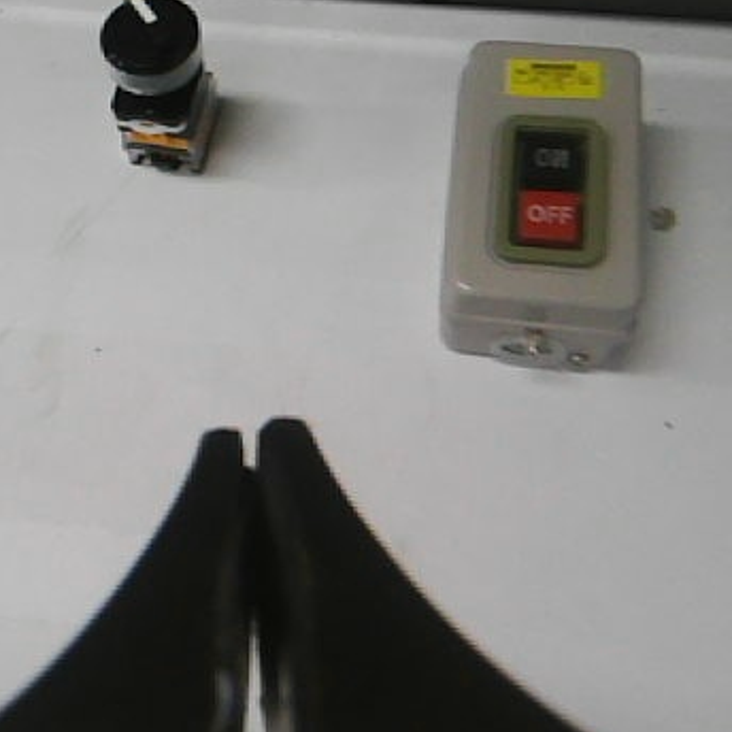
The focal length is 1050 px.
Estimate the grey switch box's real width, not how big it looks in the image.

5.8 cm

Quick question, how long is the grey switch box?

10.7 cm

Depth of the grey switch box from the viewer?

31.5 cm

